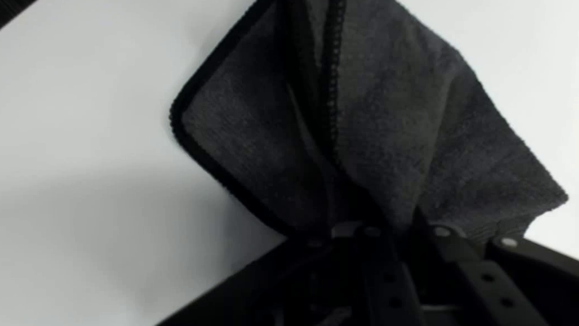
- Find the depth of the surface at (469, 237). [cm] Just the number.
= 15.1
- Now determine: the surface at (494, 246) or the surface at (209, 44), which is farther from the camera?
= surface at (209, 44)
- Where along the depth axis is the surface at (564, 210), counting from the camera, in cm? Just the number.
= 19.6
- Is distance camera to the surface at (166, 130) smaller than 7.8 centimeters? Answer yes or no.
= no
